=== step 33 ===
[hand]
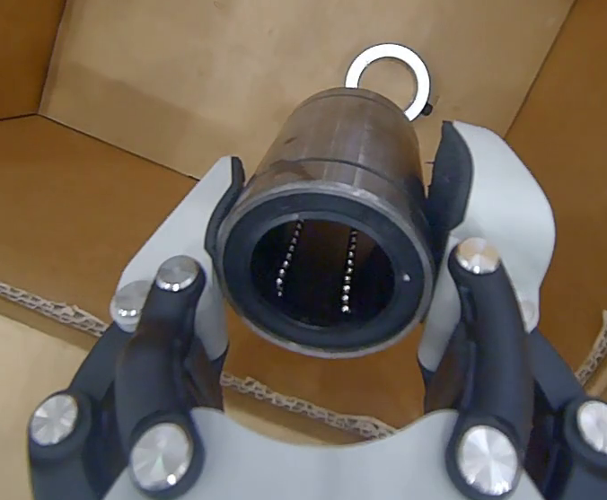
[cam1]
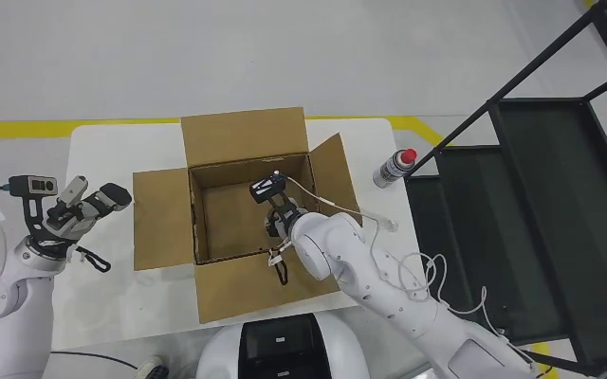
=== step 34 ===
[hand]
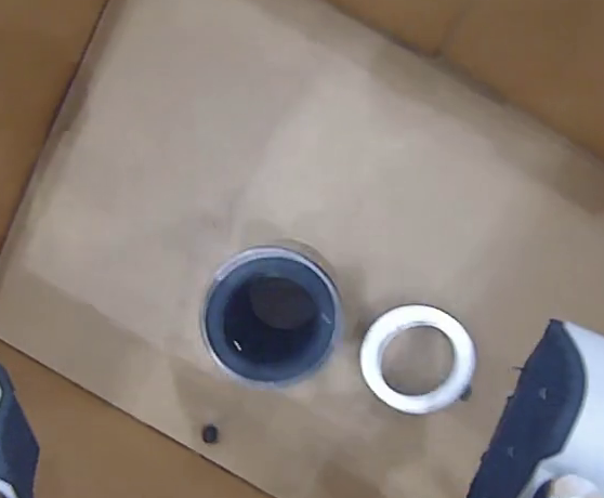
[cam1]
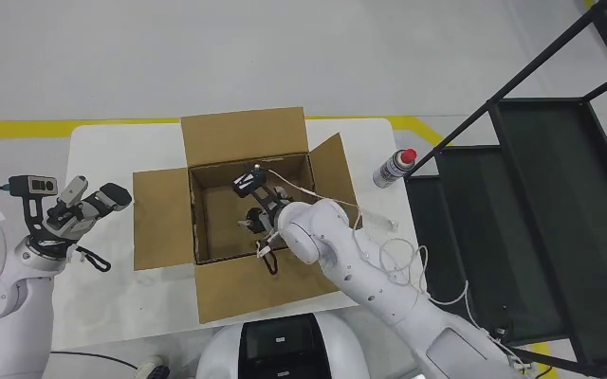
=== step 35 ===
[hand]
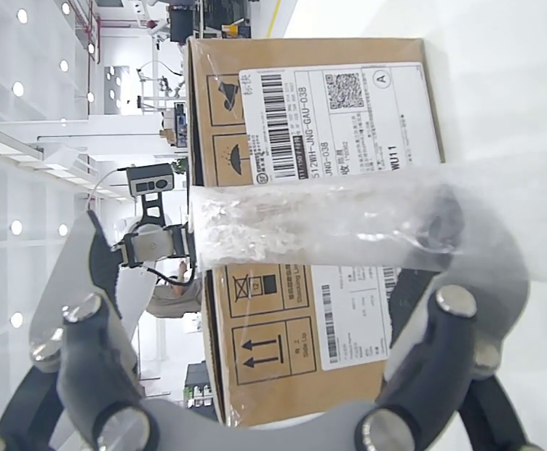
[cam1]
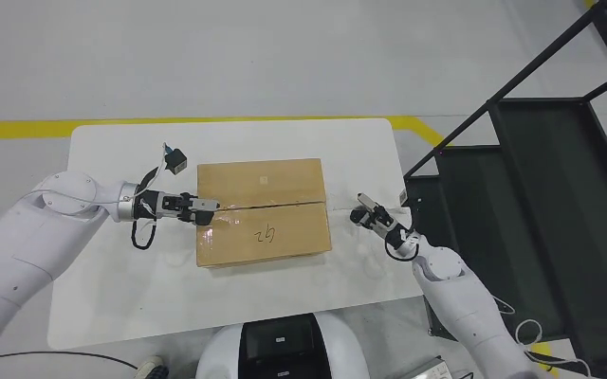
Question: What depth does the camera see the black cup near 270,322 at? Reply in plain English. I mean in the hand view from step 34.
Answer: The z-distance from the camera to the black cup near 270,322 is 22.9 centimeters.

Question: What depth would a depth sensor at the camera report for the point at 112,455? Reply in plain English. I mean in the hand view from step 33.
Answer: The z-distance from the camera to the point at 112,455 is 8.2 centimeters.

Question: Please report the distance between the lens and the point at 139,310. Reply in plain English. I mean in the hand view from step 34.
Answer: The distance from the camera to the point at 139,310 is 25.2 centimeters.

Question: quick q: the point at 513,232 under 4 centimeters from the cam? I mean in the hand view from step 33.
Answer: no

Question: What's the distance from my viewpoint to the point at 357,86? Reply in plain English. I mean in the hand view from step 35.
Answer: The z-distance from the camera to the point at 357,86 is 22.2 centimeters.

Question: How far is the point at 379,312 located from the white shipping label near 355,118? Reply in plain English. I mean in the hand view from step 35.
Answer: Straight-line distance, the point at 379,312 to the white shipping label near 355,118: 12.6 centimeters.

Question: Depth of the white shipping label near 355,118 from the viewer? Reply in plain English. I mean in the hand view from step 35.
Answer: The depth of the white shipping label near 355,118 is 22.1 centimeters.

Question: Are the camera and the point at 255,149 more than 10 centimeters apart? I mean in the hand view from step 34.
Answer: yes

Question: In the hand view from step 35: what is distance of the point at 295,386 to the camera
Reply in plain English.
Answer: The distance between the camera and the point at 295,386 comes out to 21.2 centimeters.

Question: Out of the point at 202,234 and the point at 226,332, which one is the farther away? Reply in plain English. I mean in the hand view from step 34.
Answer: Between the point at 202,234 and the point at 226,332, the more distant from the lens is the point at 202,234.

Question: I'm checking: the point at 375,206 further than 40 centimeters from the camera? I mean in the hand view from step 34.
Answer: no

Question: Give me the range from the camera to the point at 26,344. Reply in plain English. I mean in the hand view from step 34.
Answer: The photo places the point at 26,344 at a depth of 25.6 centimeters.

